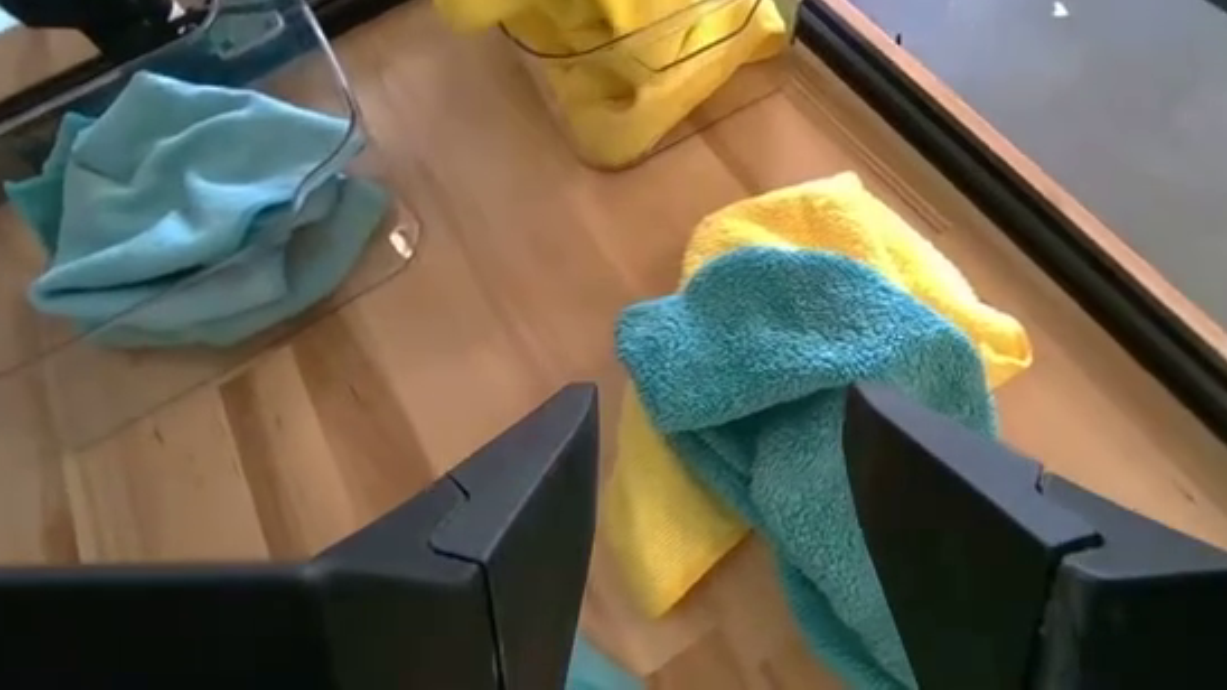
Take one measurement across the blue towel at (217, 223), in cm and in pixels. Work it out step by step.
Physical size: about 19.2 cm
Edges: (7, 187), (358, 248)
Size in the image = sqrt((358 - 7)^2 + (248 - 187)^2) = 356 px
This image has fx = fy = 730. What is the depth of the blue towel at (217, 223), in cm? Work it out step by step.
Distance from the camera = focal length * physical size / size in the image = 730 * 19.2 / 356 = 39.4 cm
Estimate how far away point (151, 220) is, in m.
0.377
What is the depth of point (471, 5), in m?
0.374
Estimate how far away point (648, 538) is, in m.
0.316
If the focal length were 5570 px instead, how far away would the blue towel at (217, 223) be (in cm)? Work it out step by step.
Distance from the camera = focal length * physical size / size in the image = 5570 * 19.2 / 356 = 300.4 cm
